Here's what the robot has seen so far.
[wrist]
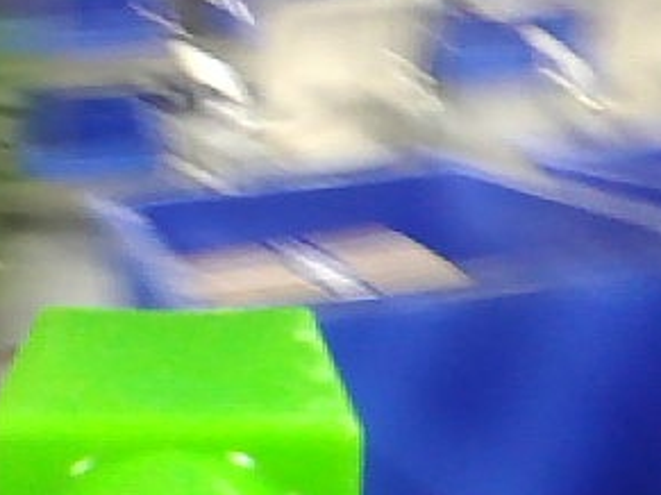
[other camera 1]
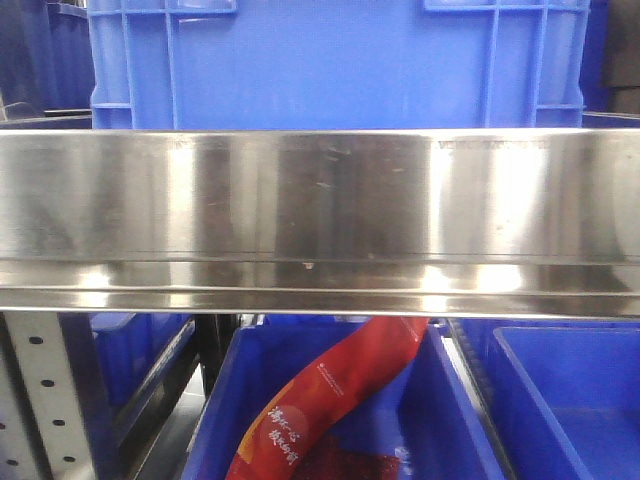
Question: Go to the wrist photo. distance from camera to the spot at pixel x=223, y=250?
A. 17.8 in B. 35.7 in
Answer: B

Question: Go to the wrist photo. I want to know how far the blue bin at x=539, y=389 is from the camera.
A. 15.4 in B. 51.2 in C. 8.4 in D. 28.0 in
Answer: D

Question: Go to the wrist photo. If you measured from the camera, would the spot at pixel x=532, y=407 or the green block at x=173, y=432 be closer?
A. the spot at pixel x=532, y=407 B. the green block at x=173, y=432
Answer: B

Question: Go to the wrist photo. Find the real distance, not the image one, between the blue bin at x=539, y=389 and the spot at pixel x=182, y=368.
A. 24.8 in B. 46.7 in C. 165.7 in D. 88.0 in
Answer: A

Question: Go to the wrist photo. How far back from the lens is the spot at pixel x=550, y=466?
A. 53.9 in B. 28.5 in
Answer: B

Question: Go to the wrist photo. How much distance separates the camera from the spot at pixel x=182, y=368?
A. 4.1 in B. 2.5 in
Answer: A

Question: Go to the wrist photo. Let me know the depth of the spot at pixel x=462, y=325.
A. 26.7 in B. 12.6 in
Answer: A

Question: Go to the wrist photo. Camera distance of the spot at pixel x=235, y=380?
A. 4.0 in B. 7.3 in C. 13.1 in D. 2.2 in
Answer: A

